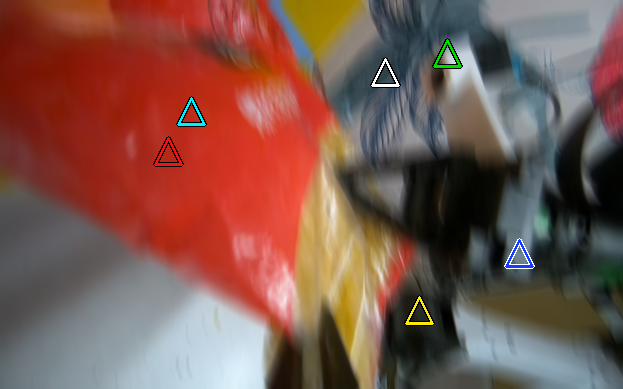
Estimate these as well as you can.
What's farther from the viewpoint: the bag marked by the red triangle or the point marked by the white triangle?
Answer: the point marked by the white triangle
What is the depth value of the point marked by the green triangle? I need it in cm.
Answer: 15.2 centimetres
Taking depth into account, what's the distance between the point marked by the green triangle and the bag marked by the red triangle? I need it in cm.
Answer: 18.1 centimetres
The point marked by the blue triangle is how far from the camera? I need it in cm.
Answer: 11.1 centimetres
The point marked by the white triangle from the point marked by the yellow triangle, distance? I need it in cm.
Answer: 41.2 centimetres
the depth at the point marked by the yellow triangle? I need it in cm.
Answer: 28.4 centimetres
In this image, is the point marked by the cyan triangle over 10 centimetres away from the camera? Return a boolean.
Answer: false
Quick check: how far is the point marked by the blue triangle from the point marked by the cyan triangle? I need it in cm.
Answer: 15.8 centimetres
